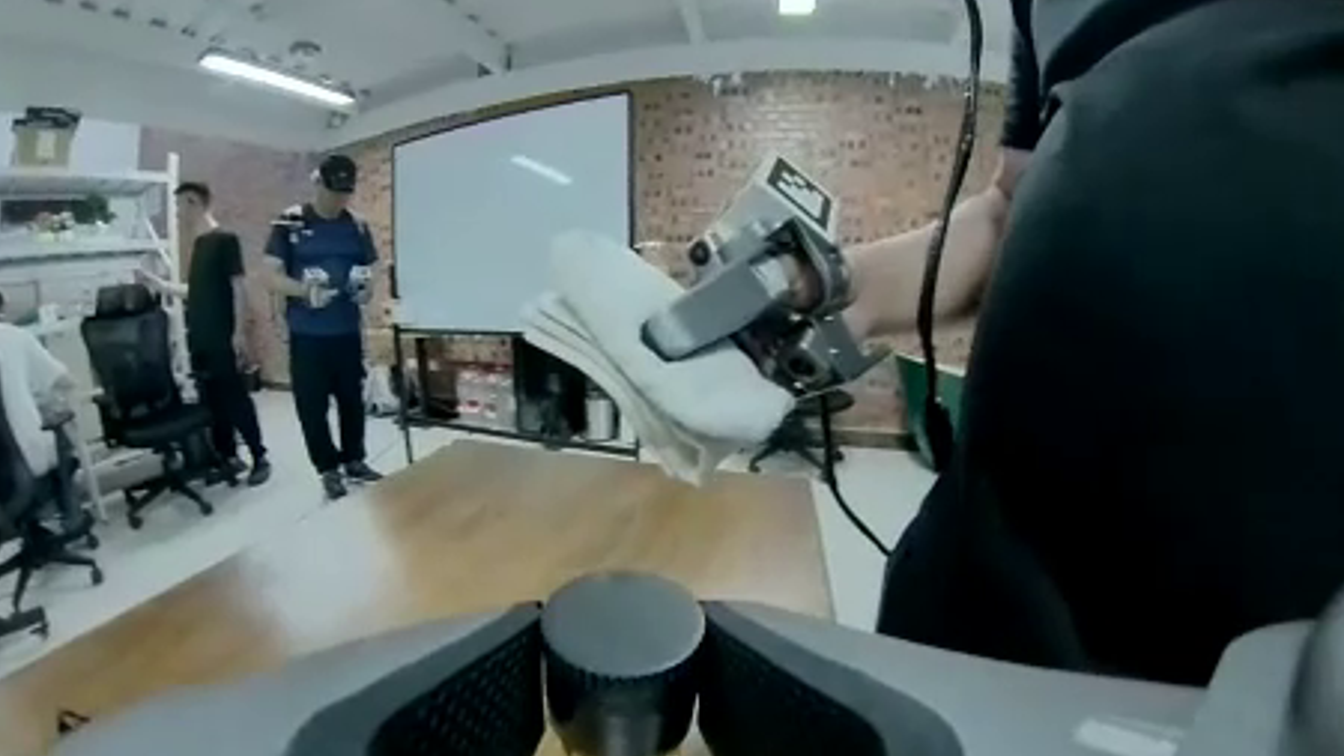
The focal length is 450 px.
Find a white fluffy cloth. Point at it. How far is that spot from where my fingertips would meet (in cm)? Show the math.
Where the fingertips would meet: pixel (651, 596), depth ≈ 11.0 cm
White fluffy cloth: pixel (697, 410), depth ≈ 23.1 cm
Ahead = object depth − fingertip depth = 23.1 − 11.0 = 12.1 cm
Right of the fingertips ≈ 3.2 cm
Down from the fingertips ≈ -4.2 cm
Distance = √(ahead² + right² + down²) = √(12.1² + 3.2² + (-4.2)²) = 13.2 cm
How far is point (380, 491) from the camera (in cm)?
56.9
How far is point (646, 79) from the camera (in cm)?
277.3
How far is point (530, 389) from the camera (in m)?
2.869
